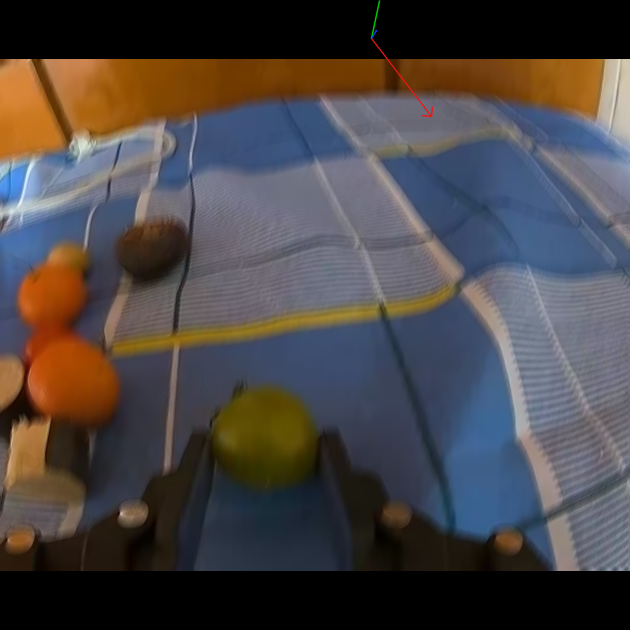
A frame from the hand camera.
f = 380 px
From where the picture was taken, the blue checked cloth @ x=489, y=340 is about 5.5 inches away.
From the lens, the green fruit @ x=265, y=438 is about 4.1 inches away.
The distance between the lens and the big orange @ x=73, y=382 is 4.6 inches.
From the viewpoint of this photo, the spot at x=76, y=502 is 4.3 inches away.
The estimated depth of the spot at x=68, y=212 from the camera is 9.6 inches.
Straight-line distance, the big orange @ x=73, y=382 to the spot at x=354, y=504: 4.1 inches.
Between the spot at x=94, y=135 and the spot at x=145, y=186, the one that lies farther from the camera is the spot at x=94, y=135.
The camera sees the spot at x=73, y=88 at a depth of 12.4 inches.
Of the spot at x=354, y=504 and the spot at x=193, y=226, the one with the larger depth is the spot at x=193, y=226.
